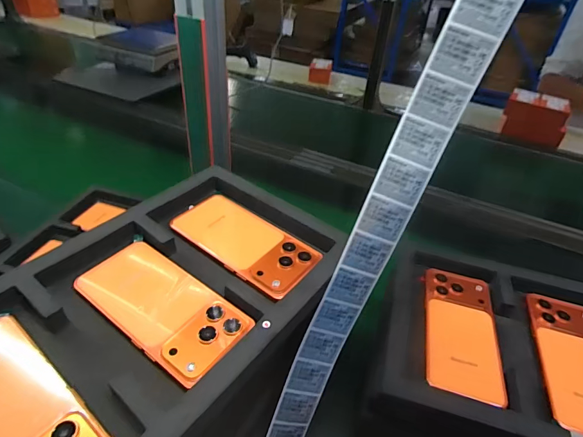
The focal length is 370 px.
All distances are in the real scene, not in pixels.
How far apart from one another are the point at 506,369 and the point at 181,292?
1.091 ft

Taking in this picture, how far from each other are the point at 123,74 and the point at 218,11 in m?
1.421

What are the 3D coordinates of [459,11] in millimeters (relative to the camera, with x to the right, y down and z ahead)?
(130, -160, 287)

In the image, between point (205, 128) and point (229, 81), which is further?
point (229, 81)

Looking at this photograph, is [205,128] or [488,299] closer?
[488,299]

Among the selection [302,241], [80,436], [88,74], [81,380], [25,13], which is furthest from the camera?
[25,13]

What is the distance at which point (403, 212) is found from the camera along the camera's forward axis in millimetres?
340

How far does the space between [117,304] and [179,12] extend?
0.325 meters

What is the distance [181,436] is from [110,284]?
161 mm

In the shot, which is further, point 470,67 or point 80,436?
point 470,67

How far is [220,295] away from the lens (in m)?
0.338

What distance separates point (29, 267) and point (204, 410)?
205 mm

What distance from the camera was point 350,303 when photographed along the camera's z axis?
1.210ft

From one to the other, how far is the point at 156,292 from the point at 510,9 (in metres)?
0.370

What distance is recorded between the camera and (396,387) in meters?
0.346

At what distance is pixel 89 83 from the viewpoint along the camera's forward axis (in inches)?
60.87

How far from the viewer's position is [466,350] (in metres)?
0.392

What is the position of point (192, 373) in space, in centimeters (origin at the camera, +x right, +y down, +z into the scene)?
(-7.6, 11.8, 28.3)

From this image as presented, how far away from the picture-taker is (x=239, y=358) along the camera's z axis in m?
0.283

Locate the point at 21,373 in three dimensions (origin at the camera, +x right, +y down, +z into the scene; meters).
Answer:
(-0.209, 0.120, 0.287)

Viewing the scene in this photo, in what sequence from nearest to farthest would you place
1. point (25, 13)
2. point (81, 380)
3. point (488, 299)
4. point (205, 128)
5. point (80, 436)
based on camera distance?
1. point (80, 436)
2. point (81, 380)
3. point (488, 299)
4. point (205, 128)
5. point (25, 13)

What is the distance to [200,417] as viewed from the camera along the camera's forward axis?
9.98 inches

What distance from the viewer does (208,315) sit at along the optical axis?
32.2cm
